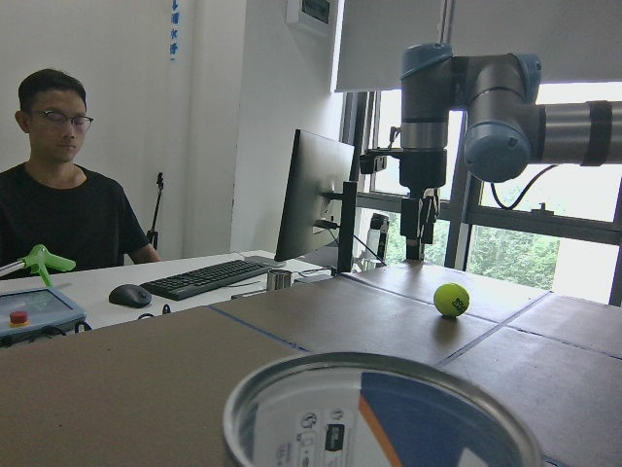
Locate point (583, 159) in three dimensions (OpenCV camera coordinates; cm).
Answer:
(34.6, -9.8, 57.3)

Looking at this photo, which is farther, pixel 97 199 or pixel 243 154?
pixel 243 154

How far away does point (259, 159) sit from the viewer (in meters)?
2.536

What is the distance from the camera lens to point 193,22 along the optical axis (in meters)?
2.457

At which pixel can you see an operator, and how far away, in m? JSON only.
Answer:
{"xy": [58, 195], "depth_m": 1.395}

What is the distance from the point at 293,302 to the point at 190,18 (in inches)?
83.05

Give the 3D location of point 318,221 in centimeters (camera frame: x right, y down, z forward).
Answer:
(1.9, -4.2, 127.5)

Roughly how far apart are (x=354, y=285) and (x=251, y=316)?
1.128 feet

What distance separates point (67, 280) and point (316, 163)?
738 millimetres

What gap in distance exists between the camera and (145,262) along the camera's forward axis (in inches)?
64.68

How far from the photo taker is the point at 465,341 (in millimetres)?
765

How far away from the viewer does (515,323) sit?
0.889 metres

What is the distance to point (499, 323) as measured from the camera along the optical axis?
88.0cm

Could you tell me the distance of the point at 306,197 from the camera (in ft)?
3.769

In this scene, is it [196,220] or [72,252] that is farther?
[196,220]

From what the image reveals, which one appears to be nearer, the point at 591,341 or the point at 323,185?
the point at 591,341

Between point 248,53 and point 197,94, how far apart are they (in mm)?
383

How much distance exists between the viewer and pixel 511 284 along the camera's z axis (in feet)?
4.010
